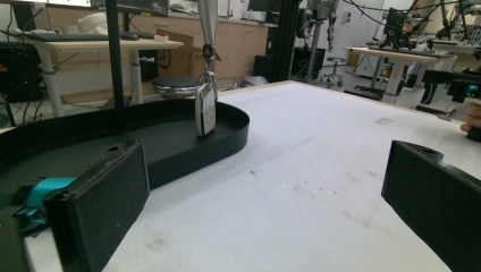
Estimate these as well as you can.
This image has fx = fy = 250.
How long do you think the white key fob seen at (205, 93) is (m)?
0.069 meters or so.

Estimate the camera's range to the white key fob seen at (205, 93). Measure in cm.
Approximately 32.3 centimeters.

